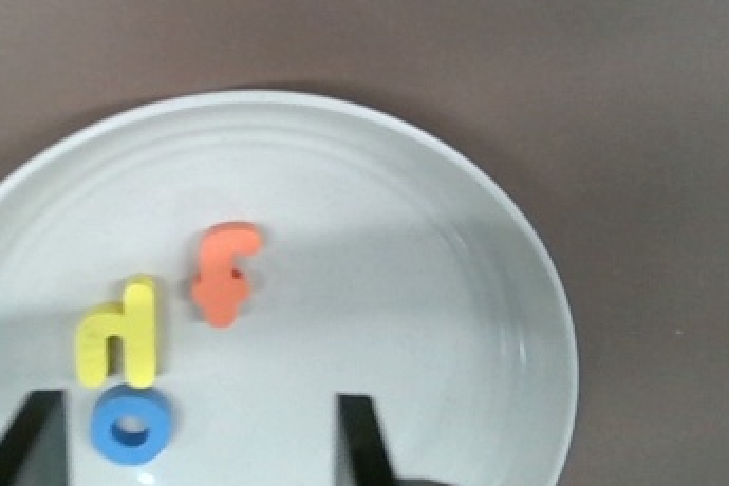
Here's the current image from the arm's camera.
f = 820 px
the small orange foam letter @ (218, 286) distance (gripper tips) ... 8.2 centimeters
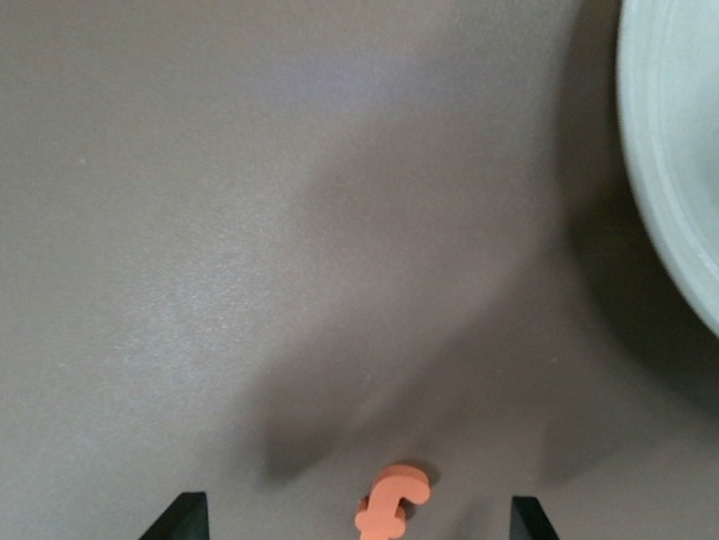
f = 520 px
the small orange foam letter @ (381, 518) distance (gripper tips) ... 0.9 centimeters
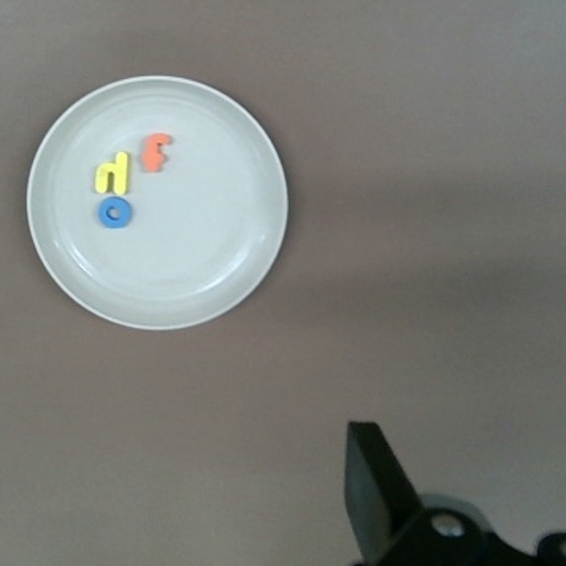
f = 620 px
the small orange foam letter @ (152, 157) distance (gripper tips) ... 33.5 centimeters
